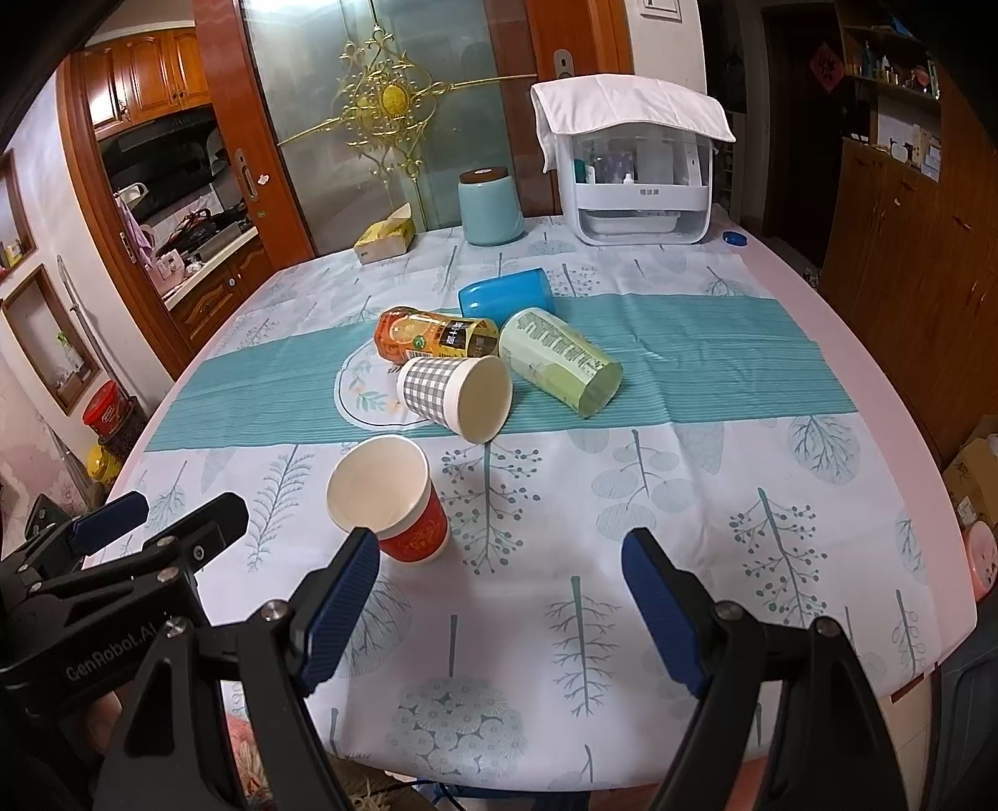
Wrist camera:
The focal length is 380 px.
Q: Of the checkered paper cup seen at (x=466, y=395) and the teal canister, is the checkered paper cup seen at (x=466, y=395) the one that isn't nearer the camera?
A: No.
Q: Scanning this photo from top to bottom, which of the checkered paper cup seen at (x=466, y=395) or the teal canister do you reach last?
A: The checkered paper cup.
